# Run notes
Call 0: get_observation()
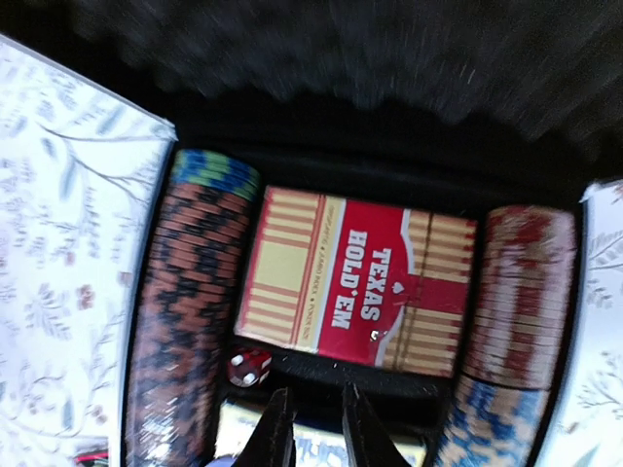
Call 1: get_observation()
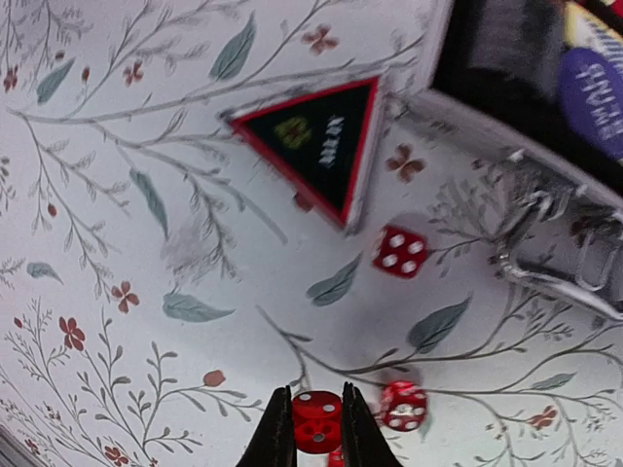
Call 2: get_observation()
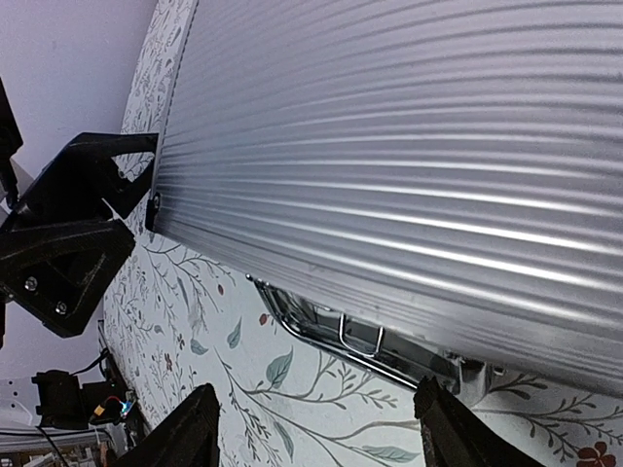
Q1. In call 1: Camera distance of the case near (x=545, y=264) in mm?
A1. 119 mm

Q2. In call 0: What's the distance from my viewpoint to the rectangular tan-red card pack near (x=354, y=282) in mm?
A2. 129 mm

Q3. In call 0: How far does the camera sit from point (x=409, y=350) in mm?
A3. 122 mm

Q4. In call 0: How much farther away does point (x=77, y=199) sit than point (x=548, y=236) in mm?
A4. 89 mm

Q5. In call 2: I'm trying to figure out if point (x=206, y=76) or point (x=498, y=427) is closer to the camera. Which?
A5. Point (x=498, y=427)

